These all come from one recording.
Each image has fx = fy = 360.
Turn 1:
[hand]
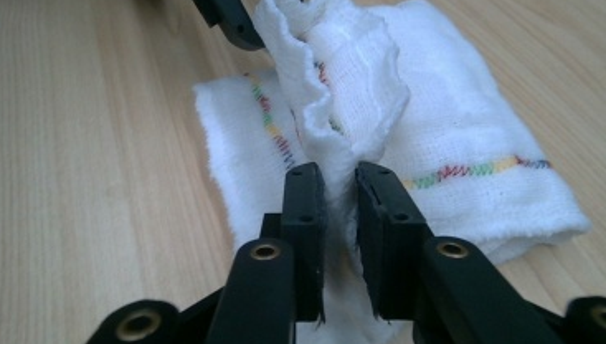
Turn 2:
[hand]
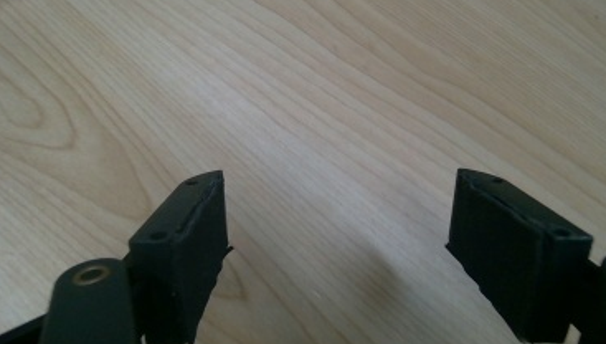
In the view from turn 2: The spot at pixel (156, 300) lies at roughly 7 cm from the camera.
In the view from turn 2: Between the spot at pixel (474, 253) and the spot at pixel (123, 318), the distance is 8 cm.
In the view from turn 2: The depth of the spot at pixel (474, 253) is 9 cm.
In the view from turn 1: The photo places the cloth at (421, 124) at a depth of 13 cm.
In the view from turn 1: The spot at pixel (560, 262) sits 15 cm from the camera.
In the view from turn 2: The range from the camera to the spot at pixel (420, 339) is 11 cm.
